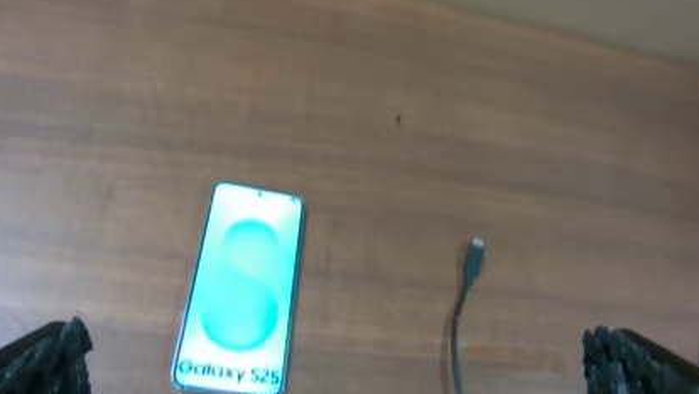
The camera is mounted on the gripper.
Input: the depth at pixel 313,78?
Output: 49.5 centimeters
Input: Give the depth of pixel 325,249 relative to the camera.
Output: 41.8 centimeters
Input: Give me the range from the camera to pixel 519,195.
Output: 49.6 centimeters
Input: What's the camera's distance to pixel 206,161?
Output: 42.6 centimeters
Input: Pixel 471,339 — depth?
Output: 41.5 centimeters
